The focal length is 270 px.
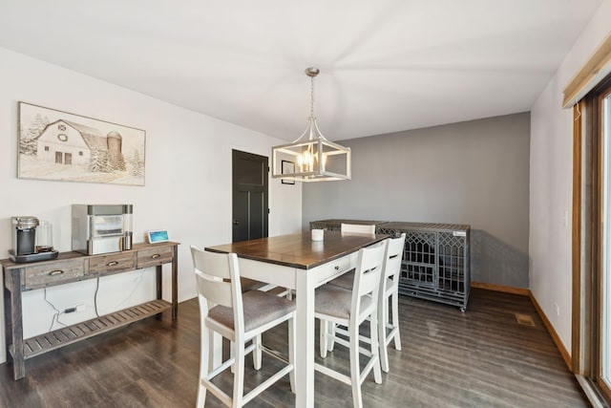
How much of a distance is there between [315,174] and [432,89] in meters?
1.62

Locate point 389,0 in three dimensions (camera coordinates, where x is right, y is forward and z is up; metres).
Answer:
(0.49, 1.55, 1.17)

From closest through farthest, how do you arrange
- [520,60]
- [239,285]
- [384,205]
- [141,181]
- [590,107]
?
[239,285]
[590,107]
[520,60]
[141,181]
[384,205]

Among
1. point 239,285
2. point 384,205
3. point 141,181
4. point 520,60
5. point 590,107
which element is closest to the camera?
point 239,285

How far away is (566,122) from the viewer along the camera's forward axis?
2.12 meters

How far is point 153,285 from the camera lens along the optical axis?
3000mm

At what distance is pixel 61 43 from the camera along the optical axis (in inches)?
78.8

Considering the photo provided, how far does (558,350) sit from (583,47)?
230cm

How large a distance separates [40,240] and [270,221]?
288cm

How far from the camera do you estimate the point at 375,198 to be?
181 inches

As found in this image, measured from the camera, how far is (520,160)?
11.5ft

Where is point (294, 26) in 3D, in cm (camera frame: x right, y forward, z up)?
(-7, 179, 119)

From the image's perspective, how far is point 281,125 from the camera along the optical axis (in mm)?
4051

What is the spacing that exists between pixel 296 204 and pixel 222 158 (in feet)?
6.22

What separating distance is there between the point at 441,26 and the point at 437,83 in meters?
0.95

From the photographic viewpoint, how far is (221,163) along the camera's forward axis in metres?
3.78

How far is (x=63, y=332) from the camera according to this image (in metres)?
2.20

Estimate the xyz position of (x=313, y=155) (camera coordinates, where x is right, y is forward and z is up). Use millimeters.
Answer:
(72, 2377, 431)

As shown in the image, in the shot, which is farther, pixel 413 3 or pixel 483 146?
pixel 483 146

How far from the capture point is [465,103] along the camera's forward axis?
315cm

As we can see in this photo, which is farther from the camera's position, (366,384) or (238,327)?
(366,384)

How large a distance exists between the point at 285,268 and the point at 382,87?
2.14 m
